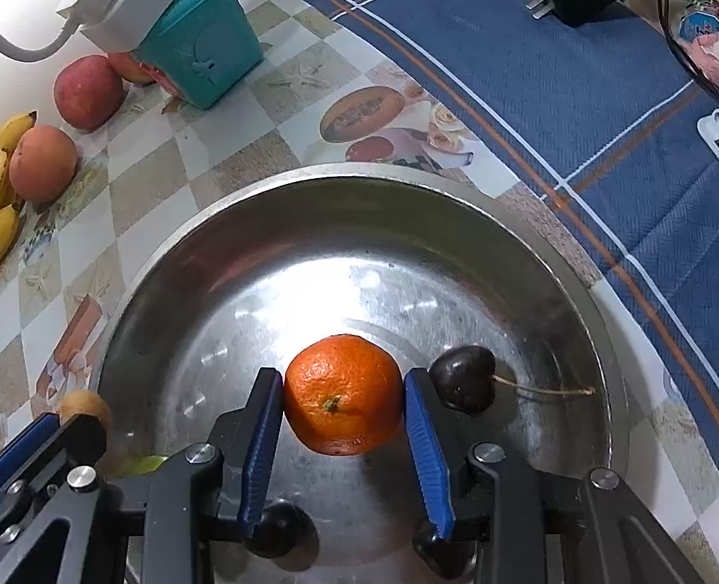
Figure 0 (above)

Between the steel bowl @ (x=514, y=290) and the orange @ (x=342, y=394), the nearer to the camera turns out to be the orange.
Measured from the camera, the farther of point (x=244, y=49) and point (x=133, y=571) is point (x=244, y=49).
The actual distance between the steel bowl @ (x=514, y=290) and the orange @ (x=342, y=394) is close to 3.2 inches.
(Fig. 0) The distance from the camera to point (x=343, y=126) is 8.6 inches.
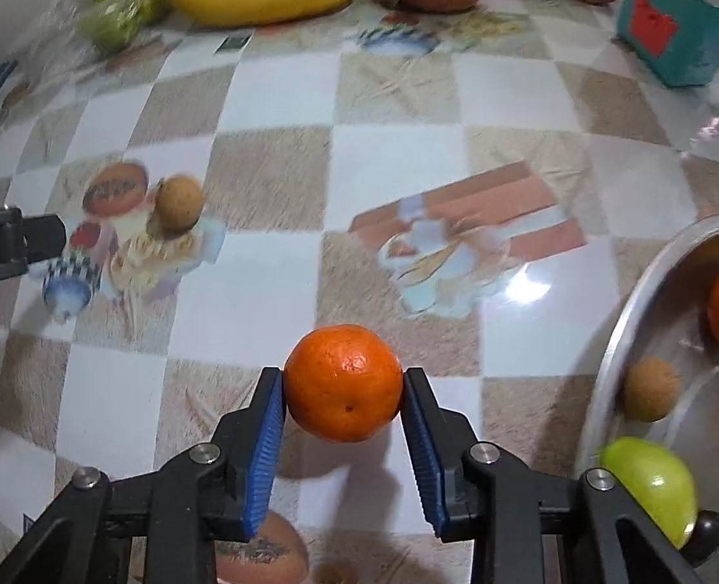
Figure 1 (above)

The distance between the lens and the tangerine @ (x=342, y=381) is 4.2 inches.
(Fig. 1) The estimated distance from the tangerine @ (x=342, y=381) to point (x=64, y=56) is 17.7 inches.
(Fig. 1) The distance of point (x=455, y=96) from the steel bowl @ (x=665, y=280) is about 5.5 inches.
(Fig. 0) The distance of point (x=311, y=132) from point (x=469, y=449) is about 7.8 inches.
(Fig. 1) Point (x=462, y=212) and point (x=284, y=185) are 3.3 inches apart.
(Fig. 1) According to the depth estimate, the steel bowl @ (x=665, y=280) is 4.7 inches from the camera.
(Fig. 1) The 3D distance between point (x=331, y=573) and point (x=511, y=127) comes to 8.6 inches.
